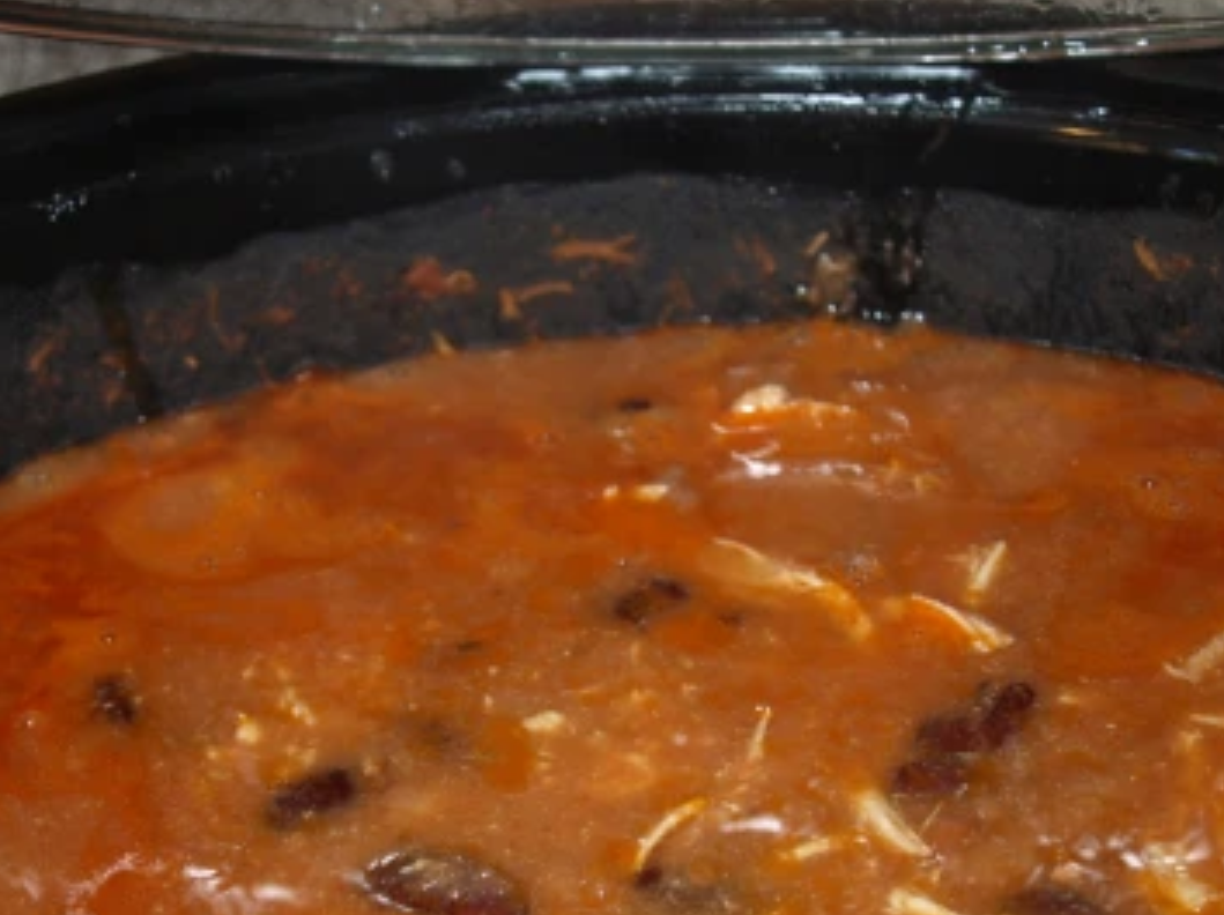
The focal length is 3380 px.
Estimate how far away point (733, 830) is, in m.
0.352
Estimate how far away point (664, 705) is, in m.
0.371
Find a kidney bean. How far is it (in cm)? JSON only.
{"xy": [449, 889], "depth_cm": 34.3}
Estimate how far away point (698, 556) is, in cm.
39.9
